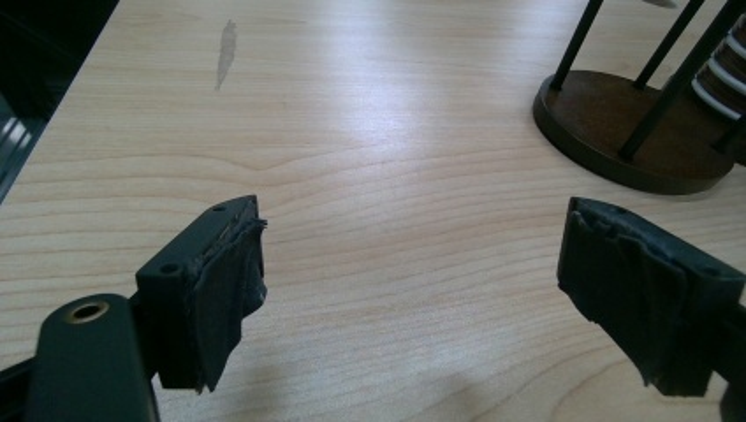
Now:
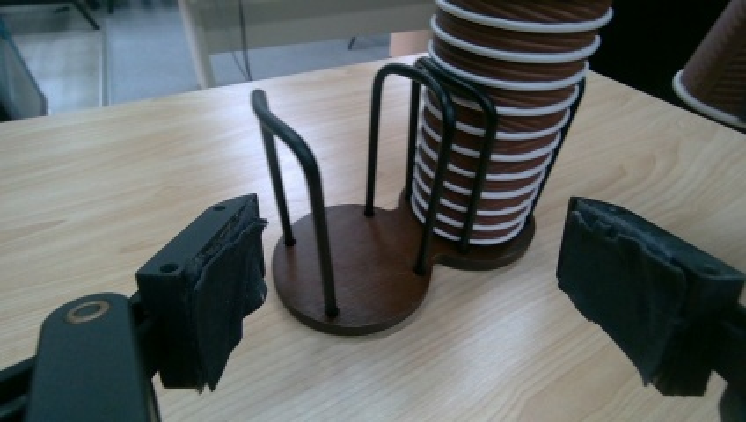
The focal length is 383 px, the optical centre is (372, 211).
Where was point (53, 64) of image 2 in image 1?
out of view
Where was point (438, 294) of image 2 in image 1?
[733, 184]
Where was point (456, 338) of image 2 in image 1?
out of view
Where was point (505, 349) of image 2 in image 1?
out of view
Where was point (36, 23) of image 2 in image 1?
out of view
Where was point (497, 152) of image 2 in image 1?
out of view
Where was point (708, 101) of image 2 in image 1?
out of view
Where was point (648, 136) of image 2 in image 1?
out of view
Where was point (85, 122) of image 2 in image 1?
out of view
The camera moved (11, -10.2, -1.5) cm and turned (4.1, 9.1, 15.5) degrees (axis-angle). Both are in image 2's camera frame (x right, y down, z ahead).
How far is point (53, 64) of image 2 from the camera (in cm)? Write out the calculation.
In image 1: out of view, so can't triangulate
Depth: about 205.0 cm
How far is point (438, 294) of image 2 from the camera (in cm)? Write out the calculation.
In image 1: (733, 184)
Lens distortion: small
With the camera's turn undone = (733, 184) rotated by (-4.1, -9.1, -15.5) degrees = (617, 137)
Parallax in x = 617 - 438 = 179 px
Pixels from centre = 617 - 372 = 245 px
Depth = (focal length * move right - pixels from centre * move ahead) / parallax = (383 * 11 - 245 * (-1.5)) / 179 = (4213 - (-367.5)) / 179 = 4580.5 / 179 = 25.6 cm
